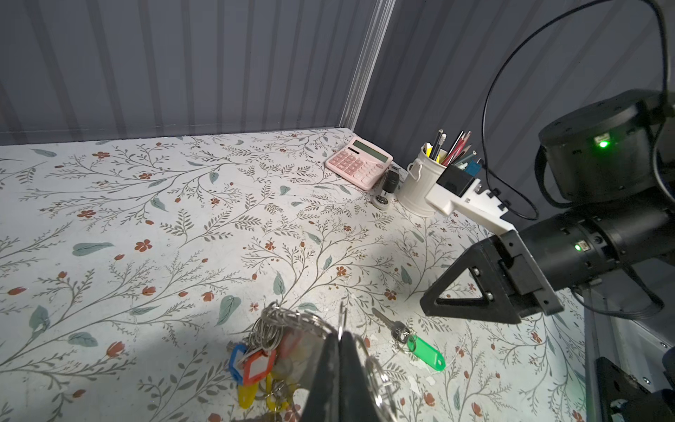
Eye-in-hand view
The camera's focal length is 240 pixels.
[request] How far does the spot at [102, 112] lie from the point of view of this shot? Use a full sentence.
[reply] From the viewpoint of this photo, the spot at [102, 112] is 38.8cm away.
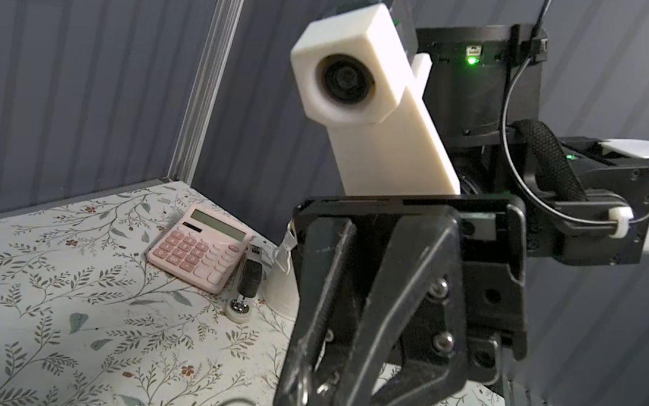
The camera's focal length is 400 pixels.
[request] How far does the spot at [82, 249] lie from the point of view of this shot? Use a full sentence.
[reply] From the viewpoint of this photo, the spot at [82, 249] is 53.7cm away.
